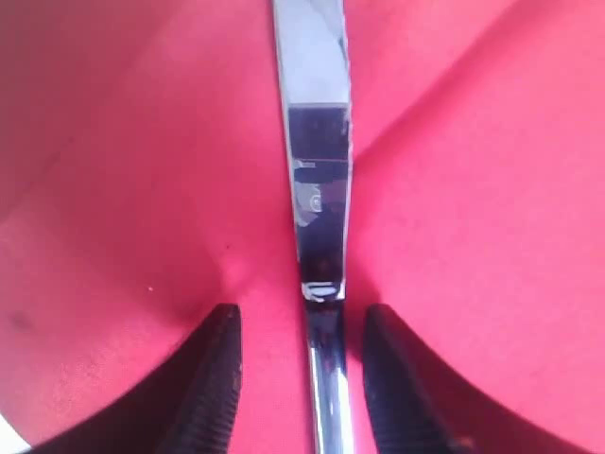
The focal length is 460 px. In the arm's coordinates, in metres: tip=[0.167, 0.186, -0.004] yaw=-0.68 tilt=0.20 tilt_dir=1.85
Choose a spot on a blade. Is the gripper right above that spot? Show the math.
Blade: at (309, 26)
Where the gripper would land: (298, 332)
Error right in the image ≈ 0.001 m
Error up in the image ≈ 0.074 m
Image right, in the arm's axes = (cos(yaw), sin(yaw)) = (cos(-0.68), sin(-0.68)) = (0.778, -0.629)
Image up, in the arm's axes = (-sin(yaw), cos(yaw)) = (0.629, 0.778)
Move = error right × image right + error up × image up = 0.001 × (0.778, -0.629) + 0.074 × (0.629, 0.778) = (0.047, 0.057) m
Goal = tip + move = (0.167, 0.186) + (0.047, 0.057) = (0.214, 0.243) m
Distance to move = √(0.047² + 0.057²) = 0.074 m
Lined up (within 0.02 m)? 0.074 ≥ 0.02, so no
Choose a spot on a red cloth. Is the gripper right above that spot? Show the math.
Red cloth: at (146, 215)
Where the gripper would land: (298, 332)
Error right in the image ≈ -0.040 m
Error up in the image ≈ 0.028 m
Image right, in the arm's axes = (cos(yaw), sin(yaw)) = (cos(-0.68), sin(-0.68)) = (0.778, -0.629)
Image up, in the arm's axes = (-sin(yaw), cos(yaw)) = (0.629, 0.778)
Move = error right × image right + error up × image up = -0.040 × (0.778, -0.629) + 0.028 × (0.629, 0.778) = (-0.014, 0.047) m
Goal = tip + move = (0.167, 0.186) + (-0.014, 0.047) = (0.153, 0.233) m
Distance to move = √((-0.014)² + 0.047²) = 0.049 m
Lined up (within 0.02 m)? 0.049 ≥ 0.02, so no
